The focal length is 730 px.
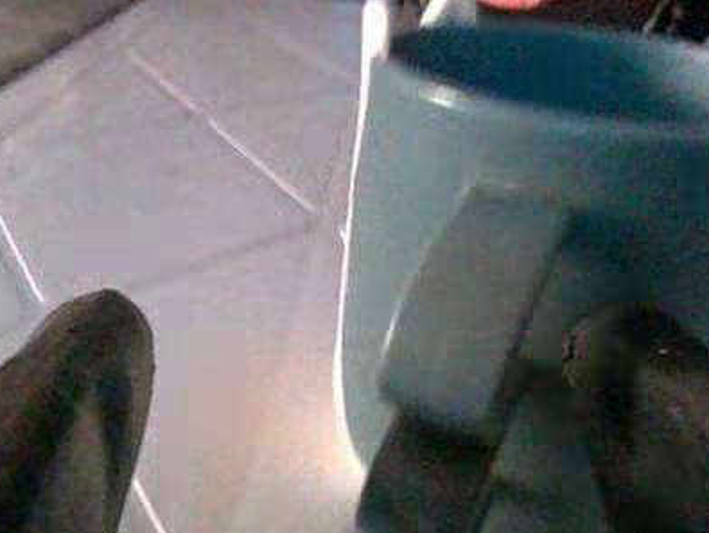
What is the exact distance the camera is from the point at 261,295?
209 millimetres

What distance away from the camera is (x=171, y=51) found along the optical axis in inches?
15.82

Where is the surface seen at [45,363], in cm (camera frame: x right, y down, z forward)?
(-3.3, 1.0, 7.5)

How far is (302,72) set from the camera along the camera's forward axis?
0.40m

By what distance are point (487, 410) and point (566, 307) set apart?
0.03m

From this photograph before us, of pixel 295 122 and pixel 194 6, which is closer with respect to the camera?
pixel 295 122

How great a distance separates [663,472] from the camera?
0.259 ft

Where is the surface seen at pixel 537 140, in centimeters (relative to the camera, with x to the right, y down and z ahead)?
(2.3, -1.6, 9.4)

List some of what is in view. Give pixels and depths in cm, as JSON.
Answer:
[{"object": "blue mug", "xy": [591, 228], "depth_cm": 9.8}]

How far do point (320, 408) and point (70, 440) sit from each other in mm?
107

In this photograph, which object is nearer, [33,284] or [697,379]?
[697,379]

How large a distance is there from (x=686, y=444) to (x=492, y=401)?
2.0 centimetres

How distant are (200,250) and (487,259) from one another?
0.15 meters

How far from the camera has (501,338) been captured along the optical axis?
3.32 inches

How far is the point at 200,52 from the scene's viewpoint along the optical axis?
404mm

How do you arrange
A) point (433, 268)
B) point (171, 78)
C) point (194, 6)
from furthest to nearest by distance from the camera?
point (194, 6), point (171, 78), point (433, 268)

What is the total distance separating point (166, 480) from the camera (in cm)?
14.6

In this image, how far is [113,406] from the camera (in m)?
0.08
